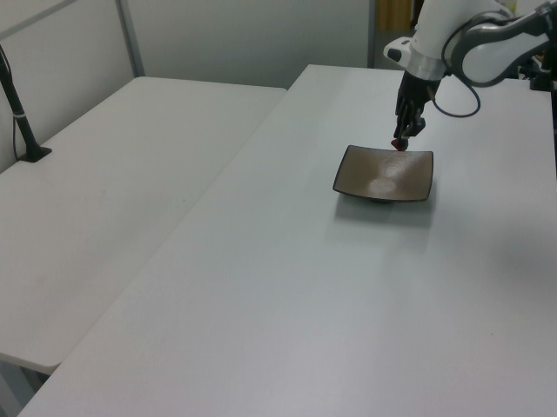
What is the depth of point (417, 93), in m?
1.06
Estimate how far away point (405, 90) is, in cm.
107.8
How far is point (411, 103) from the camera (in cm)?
110.3
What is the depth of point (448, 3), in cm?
92.6
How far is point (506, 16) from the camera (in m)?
0.93
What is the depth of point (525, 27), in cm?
84.2
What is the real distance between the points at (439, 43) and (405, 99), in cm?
16.6
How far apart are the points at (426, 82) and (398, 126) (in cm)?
14.2
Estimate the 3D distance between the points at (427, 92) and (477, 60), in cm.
18.2
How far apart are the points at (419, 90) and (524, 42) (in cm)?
23.8
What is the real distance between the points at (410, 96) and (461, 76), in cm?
16.0
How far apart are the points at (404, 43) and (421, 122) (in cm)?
16.1
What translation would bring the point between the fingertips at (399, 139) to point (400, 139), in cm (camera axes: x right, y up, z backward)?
-0.4, -0.3, 2.5
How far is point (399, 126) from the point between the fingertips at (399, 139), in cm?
3.1
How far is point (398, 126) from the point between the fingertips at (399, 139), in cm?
3.1
